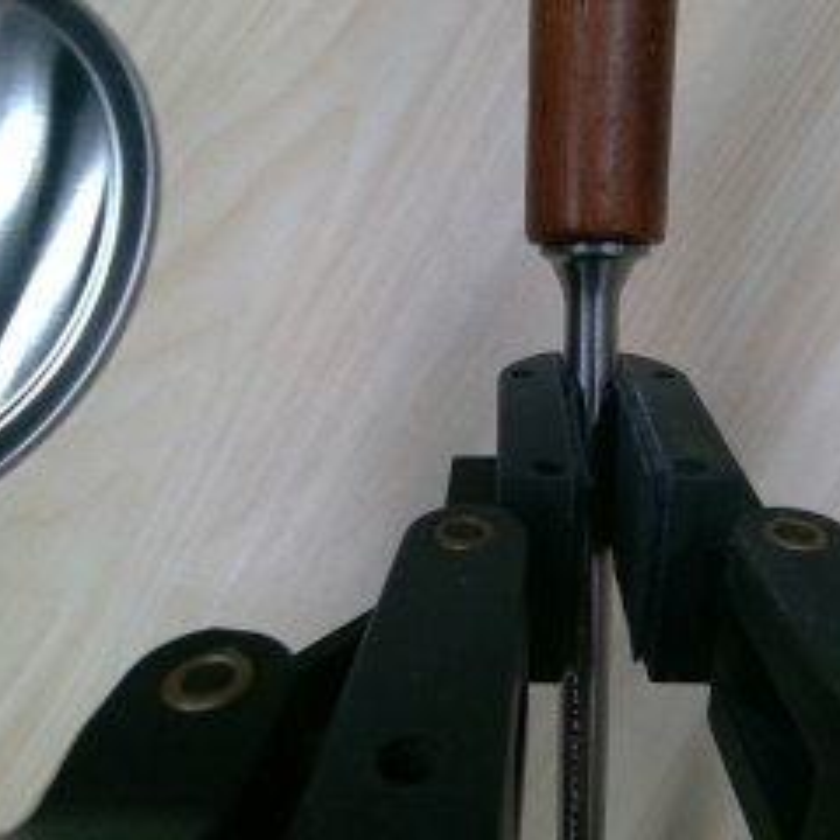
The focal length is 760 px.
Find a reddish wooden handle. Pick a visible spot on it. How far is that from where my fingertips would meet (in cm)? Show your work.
Where the fingertips would meet: pixel (603, 433), depth ≈ 11.2 cm
Reddish wooden handle: pixel (600, 40), depth ≈ 8.8 cm
Ahead = object depth - fingertip depth = 8.8 - 11.2 = -2.4 cm
Right of the fingertips ≈ -0.2 cm
Down from the fingertips ≈ -4.6 cm
Total distance = √(ahead² + right² + down²) = √((-2.4)² + (-0.2)² + (-4.6)²) = 5.2 cm
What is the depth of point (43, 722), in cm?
16.1
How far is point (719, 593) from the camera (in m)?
0.081
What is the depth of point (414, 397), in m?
0.161
